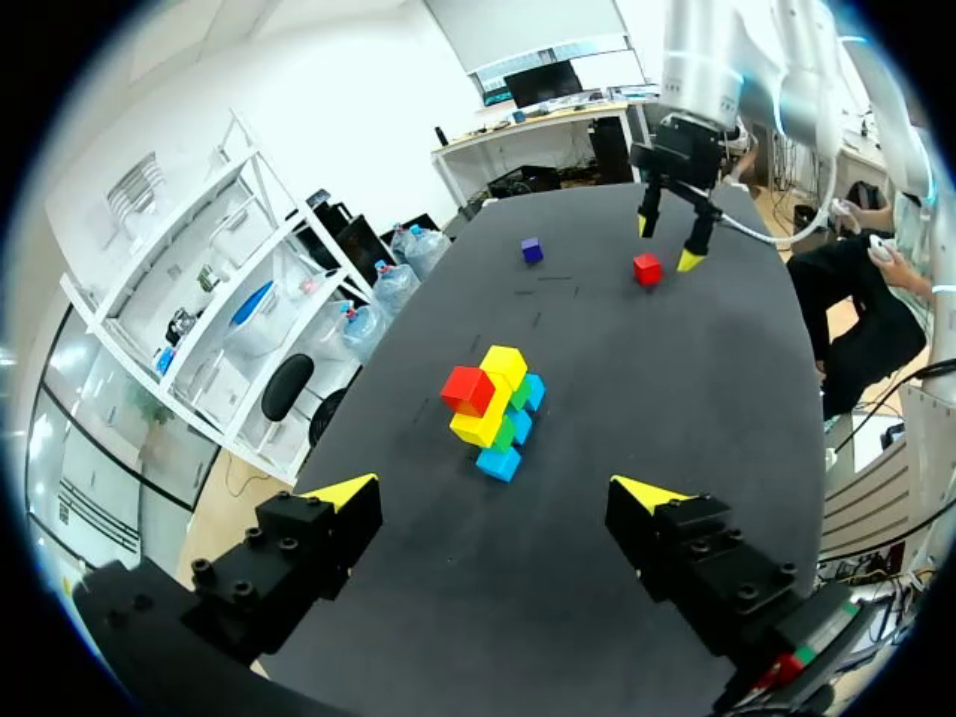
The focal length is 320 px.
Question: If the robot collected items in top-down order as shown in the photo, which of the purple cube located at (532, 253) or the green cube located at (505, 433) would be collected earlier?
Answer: The purple cube

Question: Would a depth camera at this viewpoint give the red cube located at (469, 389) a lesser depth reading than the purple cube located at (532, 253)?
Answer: Yes

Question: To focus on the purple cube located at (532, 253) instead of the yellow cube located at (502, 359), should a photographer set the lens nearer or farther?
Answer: Farther

